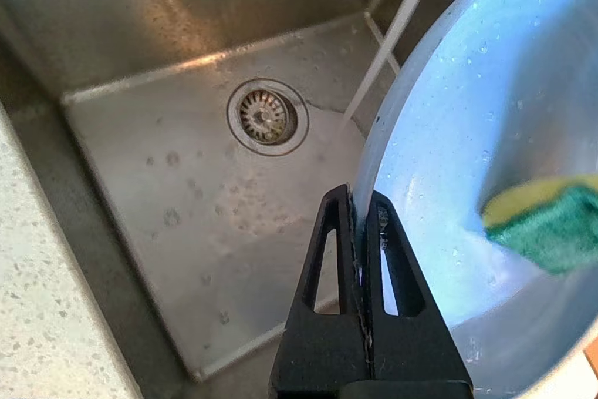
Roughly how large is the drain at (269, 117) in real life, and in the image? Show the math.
Actual span ≈ 11.3 cm
Edge pixels: (227, 117), (307, 117)
Span in pixels = 307 − 227 = 80 px
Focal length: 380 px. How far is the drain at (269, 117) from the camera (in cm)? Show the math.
Depth = focal length × actual span ÷ span in pixels = 380 × 11.3 ÷ 80 = 53.7 cm
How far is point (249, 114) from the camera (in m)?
0.515
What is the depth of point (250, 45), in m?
0.527
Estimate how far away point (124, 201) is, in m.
0.440
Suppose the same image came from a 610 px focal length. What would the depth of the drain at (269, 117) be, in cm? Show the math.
Depth = focal length × actual span ÷ span in pixels = 610 × 11.3 ÷ 80 = 86.2 cm
